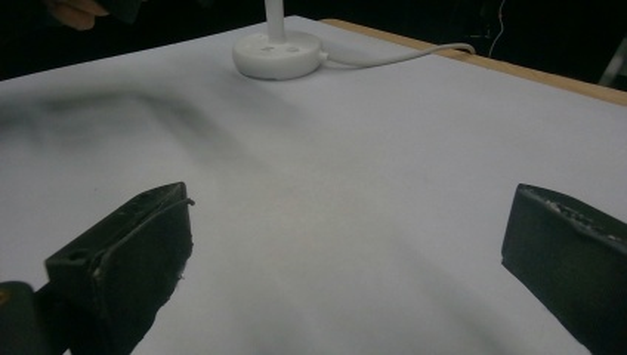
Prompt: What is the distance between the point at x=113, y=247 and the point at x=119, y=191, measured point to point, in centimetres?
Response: 21.2

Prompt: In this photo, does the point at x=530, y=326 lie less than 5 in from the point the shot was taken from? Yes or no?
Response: No

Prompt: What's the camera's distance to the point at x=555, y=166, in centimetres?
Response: 25.3

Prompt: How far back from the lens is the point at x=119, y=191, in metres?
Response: 0.243

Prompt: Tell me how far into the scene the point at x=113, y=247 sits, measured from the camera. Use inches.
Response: 2.4

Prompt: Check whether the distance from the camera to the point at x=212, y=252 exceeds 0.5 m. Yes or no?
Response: No

